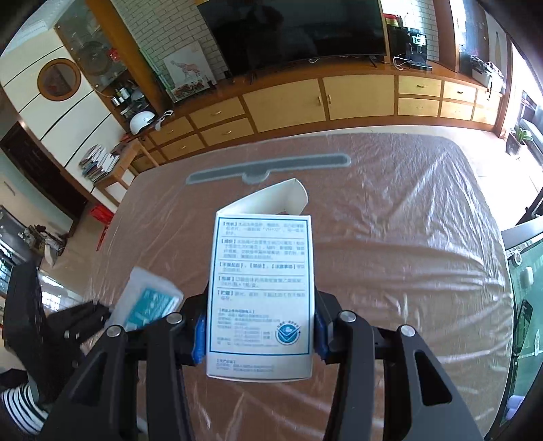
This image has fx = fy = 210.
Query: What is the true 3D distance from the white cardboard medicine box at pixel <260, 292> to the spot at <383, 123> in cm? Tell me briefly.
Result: Estimated: 181.0 cm.
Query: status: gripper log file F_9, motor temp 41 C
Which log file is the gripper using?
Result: The gripper is using log file F_9.
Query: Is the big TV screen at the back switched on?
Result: No, it's dark.
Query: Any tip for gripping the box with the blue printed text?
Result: Grip its sides lightly, don't crush it.
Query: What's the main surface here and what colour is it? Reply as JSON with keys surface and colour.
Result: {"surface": "covered table", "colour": "brown"}
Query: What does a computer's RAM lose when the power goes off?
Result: It loses the data it was holding, since ordinary RAM is volatile.
